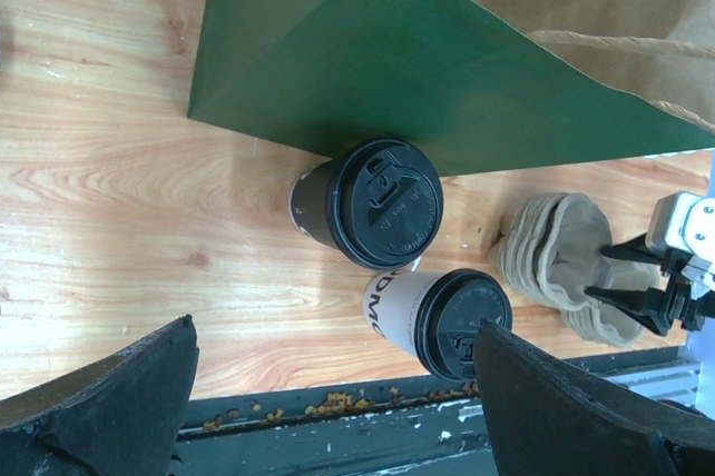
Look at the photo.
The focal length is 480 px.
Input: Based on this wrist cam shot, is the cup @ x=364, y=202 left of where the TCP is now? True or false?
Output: False.
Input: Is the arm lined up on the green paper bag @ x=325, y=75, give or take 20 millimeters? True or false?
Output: True.
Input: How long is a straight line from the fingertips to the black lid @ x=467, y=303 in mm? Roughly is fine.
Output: Around 234 millimeters.
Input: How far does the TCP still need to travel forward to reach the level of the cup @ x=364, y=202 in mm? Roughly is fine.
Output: Around 149 millimeters.
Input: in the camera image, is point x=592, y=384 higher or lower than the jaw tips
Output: Lower.
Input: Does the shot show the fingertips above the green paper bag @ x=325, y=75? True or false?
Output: False.
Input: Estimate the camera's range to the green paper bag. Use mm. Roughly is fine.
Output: Around 229 millimeters.
